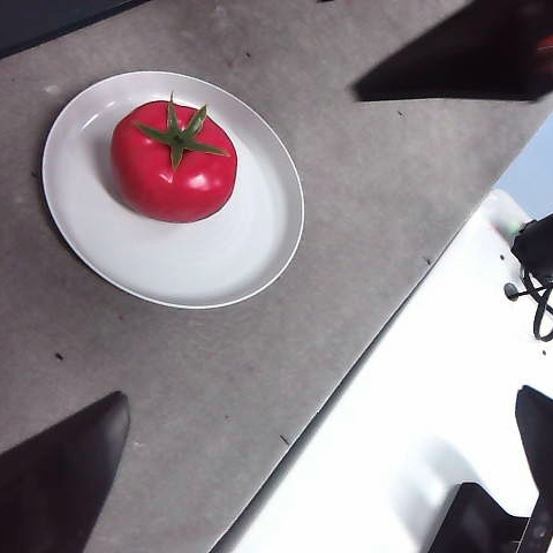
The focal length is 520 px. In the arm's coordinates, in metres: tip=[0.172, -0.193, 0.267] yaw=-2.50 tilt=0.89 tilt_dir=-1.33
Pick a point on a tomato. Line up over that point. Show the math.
Tomato: at (173, 160)
Going straight down, the gripper lands at: (156, 479)
Error right in the picture ≈ -0.025 m, after correcting for the viewing angle (in raw pixels, the point is right of the landing spot)
Error up in the picture ≈ 0.184 m
Picture right, in the arm's axes = (cos(yaw), sin(yaw)) = (cos(-2.50), sin(-2.50)) = (-0.801, -0.598)
Picture up, in the arm's axes = (-sin(yaw), cos(yaw)) = (0.598, -0.801)
Move = error right · picture right + error up · picture up = -0.025 · (-0.801, -0.598) + 0.184 · (0.598, -0.801) = (0.130, -0.132) m
Target = tip + move = (0.172, -0.193) + (0.130, -0.132) = (0.302, -0.325) m
Length of the move = √(0.130² + (-0.132)²) = 0.185 m
Already lined up (within 0.02 m)? 0.185 ≥ 0.02, so no
